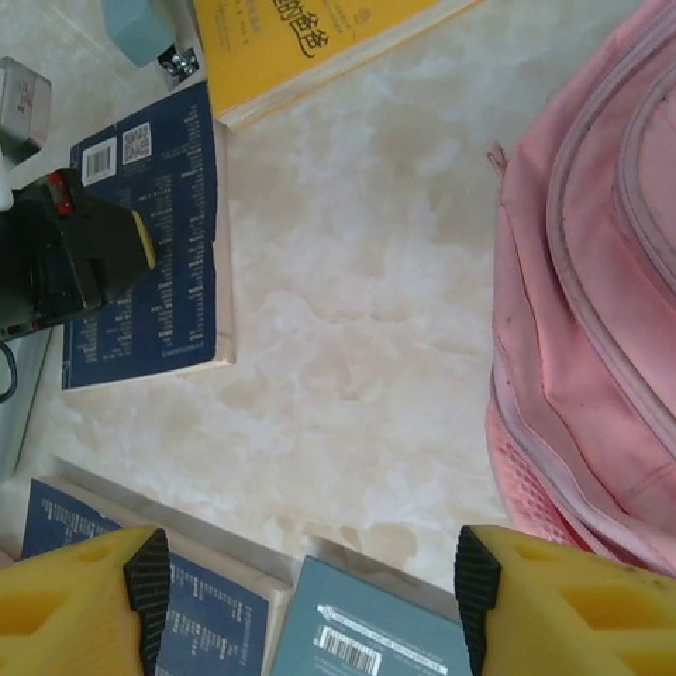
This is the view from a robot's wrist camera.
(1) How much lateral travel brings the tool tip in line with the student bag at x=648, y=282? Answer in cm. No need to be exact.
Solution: 12 cm to the right.
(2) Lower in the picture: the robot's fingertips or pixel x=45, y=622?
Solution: Pixel x=45, y=622.
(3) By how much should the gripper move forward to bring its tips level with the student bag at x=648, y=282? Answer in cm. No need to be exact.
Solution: 11 cm.
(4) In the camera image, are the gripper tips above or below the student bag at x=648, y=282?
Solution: Below.
